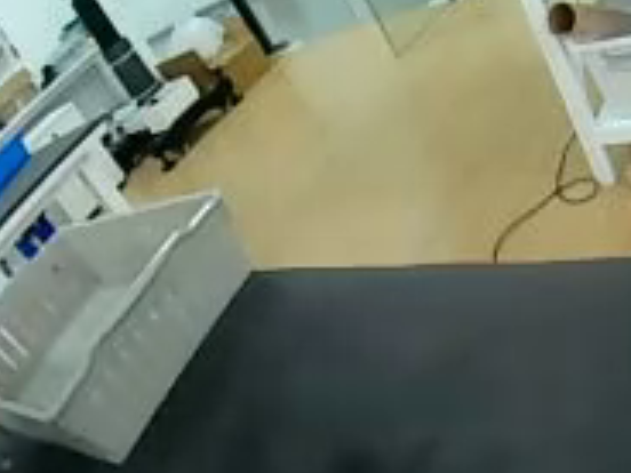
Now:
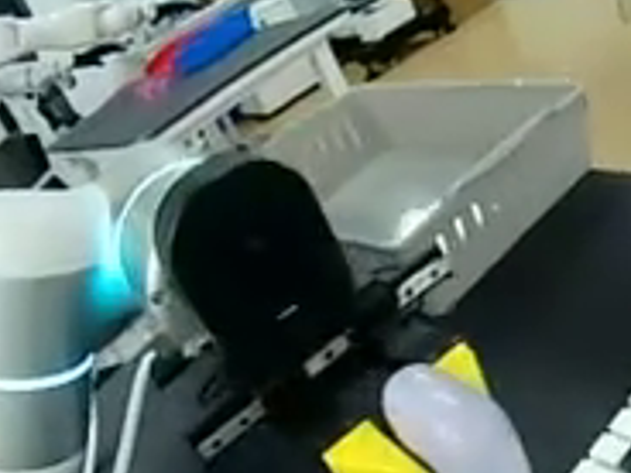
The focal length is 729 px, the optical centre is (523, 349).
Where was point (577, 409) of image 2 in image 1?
out of view
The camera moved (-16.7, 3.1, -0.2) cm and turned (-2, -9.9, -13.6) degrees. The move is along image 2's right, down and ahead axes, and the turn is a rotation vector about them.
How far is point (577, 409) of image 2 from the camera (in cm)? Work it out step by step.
Same point in image 1: out of view, so can't triangulate
Depth ≈ 42.8 cm
